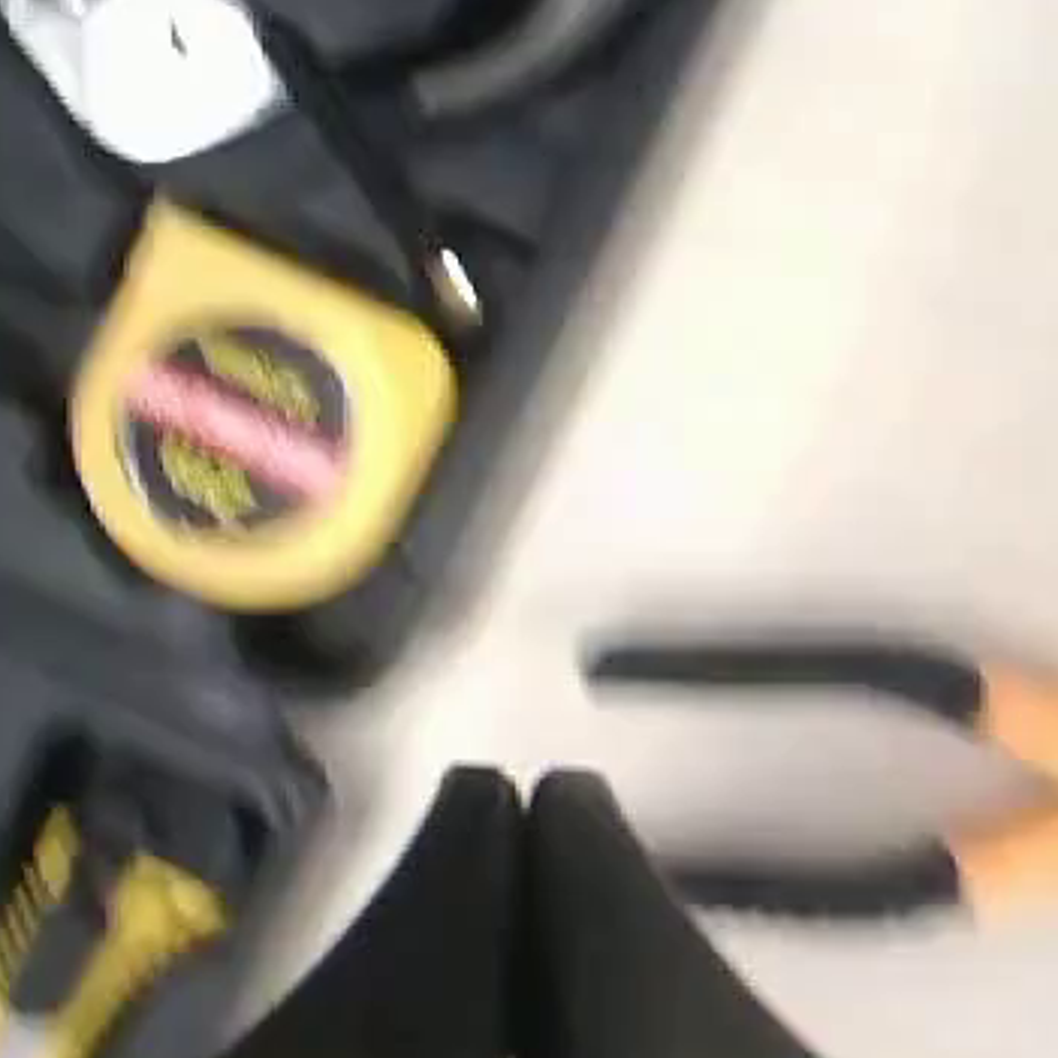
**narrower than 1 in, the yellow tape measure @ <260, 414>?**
no

